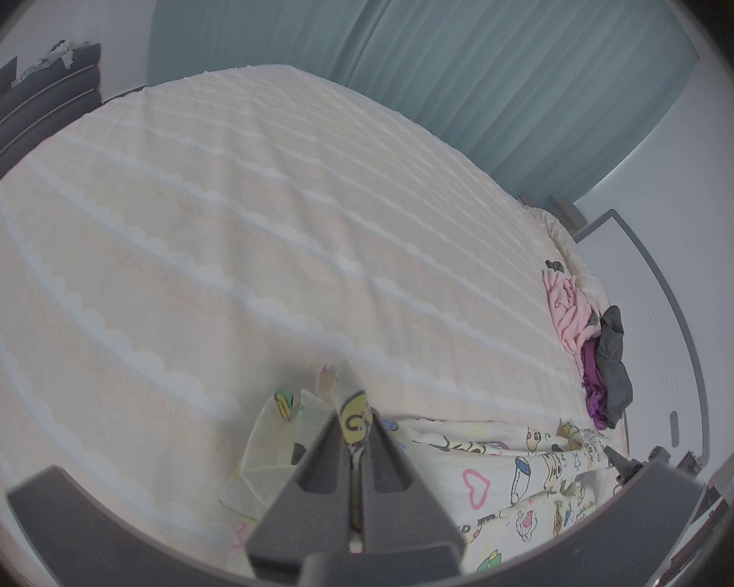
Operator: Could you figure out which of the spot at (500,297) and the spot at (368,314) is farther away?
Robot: The spot at (500,297)
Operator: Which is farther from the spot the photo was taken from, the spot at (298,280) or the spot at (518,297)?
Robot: The spot at (518,297)
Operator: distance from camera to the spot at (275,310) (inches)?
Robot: 6.1 in
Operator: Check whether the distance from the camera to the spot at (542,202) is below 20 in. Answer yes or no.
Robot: No
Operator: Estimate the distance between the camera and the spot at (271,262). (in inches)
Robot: 6.8 in
